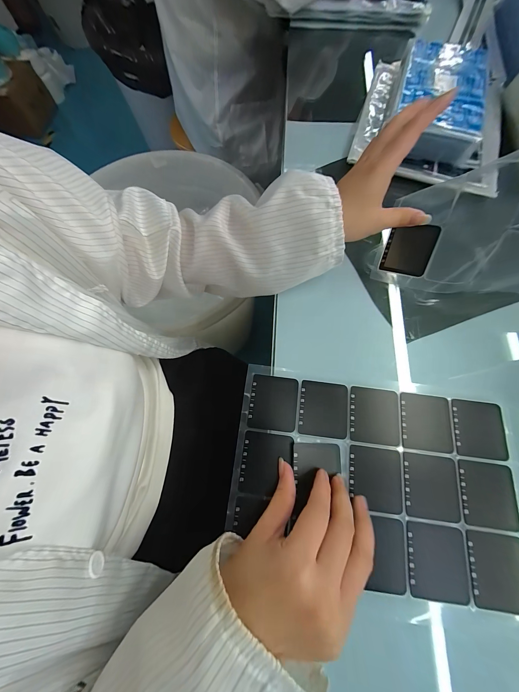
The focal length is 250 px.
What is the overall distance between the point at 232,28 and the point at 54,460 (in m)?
0.923

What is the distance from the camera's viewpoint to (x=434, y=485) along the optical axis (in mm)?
239

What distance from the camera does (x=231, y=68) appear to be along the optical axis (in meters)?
0.618

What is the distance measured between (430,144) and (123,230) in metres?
0.409

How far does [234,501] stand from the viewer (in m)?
0.238

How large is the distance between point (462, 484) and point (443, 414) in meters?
0.065

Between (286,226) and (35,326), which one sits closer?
(35,326)

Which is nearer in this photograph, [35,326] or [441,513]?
[35,326]

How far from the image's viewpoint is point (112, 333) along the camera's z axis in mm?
229

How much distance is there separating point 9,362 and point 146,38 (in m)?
1.466

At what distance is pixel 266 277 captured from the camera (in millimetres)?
284

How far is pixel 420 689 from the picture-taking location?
1.153 ft

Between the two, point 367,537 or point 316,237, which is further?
point 316,237

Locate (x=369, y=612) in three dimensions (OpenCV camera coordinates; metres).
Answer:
(0.196, 0.472, 0.445)

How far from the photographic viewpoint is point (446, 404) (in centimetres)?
26.0

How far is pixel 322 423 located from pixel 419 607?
0.164 m

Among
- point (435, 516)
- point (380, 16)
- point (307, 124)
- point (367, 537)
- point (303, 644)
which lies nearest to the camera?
point (303, 644)

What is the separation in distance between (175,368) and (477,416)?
367 millimetres

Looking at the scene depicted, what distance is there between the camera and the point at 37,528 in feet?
0.570

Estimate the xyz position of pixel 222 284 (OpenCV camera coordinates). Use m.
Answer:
(-0.048, -0.080, 0.323)

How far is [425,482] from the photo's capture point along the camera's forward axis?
0.240 metres

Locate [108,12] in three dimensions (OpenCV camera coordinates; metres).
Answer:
(-0.543, -1.202, 0.881)

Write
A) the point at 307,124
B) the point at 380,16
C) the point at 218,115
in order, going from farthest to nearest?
the point at 218,115
the point at 380,16
the point at 307,124
